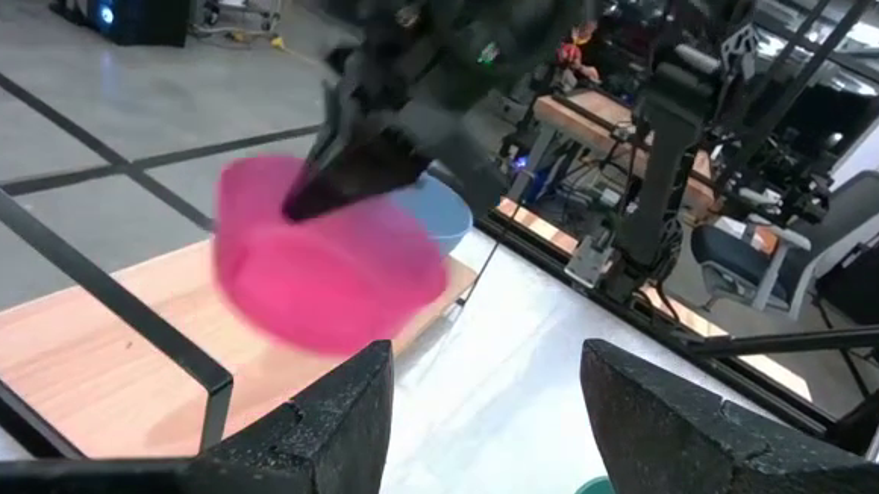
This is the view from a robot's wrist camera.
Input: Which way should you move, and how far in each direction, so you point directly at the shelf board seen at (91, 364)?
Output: Correction is 23.1 cm left and 9.9 cm down.
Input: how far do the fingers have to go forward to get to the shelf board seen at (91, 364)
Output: 16.9 cm in the pointing direction.
